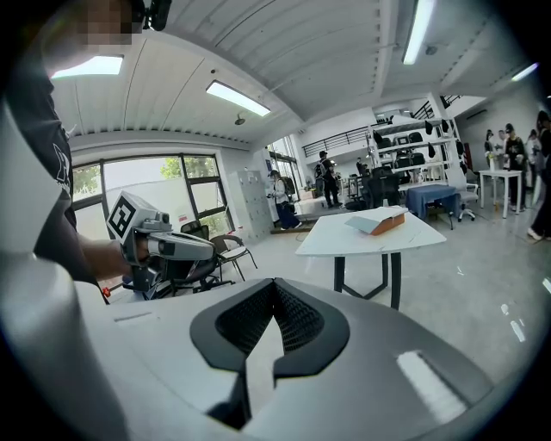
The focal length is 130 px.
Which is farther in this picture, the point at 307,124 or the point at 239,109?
the point at 307,124

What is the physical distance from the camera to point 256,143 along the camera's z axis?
3.837 m

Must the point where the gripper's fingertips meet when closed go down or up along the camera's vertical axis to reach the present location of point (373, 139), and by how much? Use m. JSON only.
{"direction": "up", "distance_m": 1.512}

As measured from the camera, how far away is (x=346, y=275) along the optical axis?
129.5 centimetres

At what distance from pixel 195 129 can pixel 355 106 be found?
12.170 ft

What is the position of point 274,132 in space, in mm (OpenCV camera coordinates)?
(-51, -2434, 3367)

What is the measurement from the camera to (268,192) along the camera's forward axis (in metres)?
3.930

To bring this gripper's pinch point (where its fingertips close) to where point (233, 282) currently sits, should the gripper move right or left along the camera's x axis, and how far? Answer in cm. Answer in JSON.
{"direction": "left", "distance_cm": 59.4}

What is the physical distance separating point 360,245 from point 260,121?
340.6 centimetres

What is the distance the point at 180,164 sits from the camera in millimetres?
2451

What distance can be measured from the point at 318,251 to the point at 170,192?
3.052 meters

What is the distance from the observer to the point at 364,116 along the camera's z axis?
5628 millimetres

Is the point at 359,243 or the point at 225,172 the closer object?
the point at 359,243

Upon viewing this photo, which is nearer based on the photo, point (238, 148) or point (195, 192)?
point (195, 192)

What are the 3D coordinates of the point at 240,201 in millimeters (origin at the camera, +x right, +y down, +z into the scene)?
(-868, -354, 3112)

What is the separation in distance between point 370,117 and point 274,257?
9286 millimetres

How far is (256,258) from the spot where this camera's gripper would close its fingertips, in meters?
2.403

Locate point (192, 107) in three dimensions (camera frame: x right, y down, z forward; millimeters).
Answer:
(-1416, -1852, 1577)

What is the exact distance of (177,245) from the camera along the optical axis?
0.545 ft

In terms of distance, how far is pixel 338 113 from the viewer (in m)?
2.490

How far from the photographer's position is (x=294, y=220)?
3395 mm

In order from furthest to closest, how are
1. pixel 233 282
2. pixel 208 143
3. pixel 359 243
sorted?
1. pixel 208 143
2. pixel 233 282
3. pixel 359 243

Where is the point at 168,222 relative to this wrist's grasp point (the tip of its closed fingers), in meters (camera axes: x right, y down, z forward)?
(-0.207, -0.040, 0.108)

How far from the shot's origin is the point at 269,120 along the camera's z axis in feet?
9.163

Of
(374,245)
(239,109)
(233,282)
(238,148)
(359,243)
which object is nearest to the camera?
(374,245)

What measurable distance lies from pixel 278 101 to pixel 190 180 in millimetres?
2517

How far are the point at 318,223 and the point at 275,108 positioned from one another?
276.9 cm
